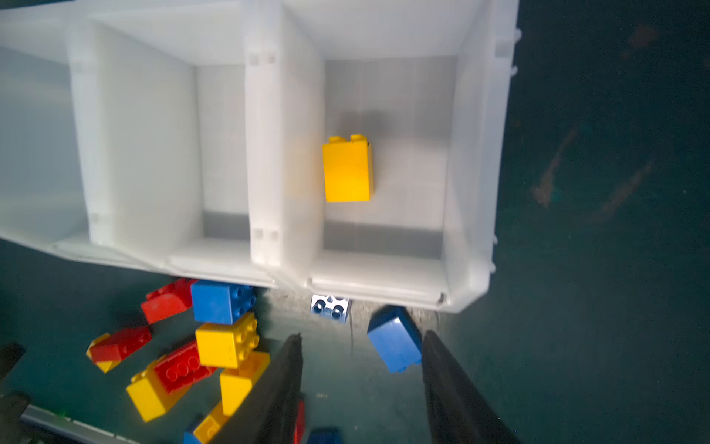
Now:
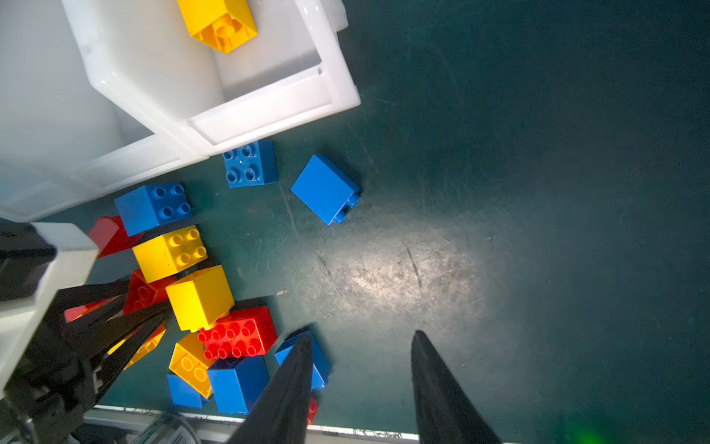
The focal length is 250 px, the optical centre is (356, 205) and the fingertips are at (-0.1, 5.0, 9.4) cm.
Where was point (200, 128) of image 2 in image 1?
[316, 284]
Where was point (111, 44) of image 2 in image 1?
[282, 241]
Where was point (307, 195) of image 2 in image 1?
[379, 344]
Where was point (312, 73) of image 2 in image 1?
[434, 293]
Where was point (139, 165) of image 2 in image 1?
[230, 272]
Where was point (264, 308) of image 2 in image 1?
[301, 401]
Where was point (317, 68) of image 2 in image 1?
[441, 293]
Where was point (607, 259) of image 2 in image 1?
out of view
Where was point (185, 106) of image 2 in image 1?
[305, 261]
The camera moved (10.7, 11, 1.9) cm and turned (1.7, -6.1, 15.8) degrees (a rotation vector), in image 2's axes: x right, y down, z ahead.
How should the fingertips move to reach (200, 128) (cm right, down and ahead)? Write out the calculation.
Match in image 1: (316, 284)
Lens distortion: small
Corrected for the turn = (316, 284) rotated by (-1.7, 6.1, -15.8) degrees = (366, 296)
Parallax in y = 296 - 128 = 168 px
Pixels from centre = 296 - 205 = 91 px
Depth = (focal length * move down - pixels from centre * move ahead) / parallax = (250 * 11 - 91 * 1.9) / 168 = (2750 - 172.9) / 168 = 2577.1 / 168 = 15.3 cm
Right of the camera ~ -9.5 cm
Down from the camera ~ -4.5 cm
Offset = (right, down, depth) - fingertips = (-9.5, -4.5, 15.3) - (-0.1, 5.0, 9.4) = (-9.4, -9.5, 5.9) cm
Between the fingers? no
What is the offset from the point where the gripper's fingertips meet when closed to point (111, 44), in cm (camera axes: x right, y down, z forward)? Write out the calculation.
Match in image 1: (282, 241)
Lens distortion: small
Corrected for the turn = (282, 241) rotated by (-1.7, 6.1, -15.8) degrees = (323, 263)
Parallax in y = 263 - 44 = 219 px
Pixels from centre = 263 - 205 = 58 px
Depth = (focal length * move down - pixels from centre * move ahead) / parallax = (250 * 11 - 58 * 1.9) / 219 = (2750 - 110.2) / 219 = 2639.8 / 219 = 12.1 cm
Right of the camera ~ -12.0 cm
Down from the camera ~ -7.3 cm
Offset = (right, down, depth) - fingertips = (-12.0, -7.3, 12.1) - (-0.1, 5.0, 9.4) = (-11.9, -12.3, 2.7) cm
Between the fingers? no
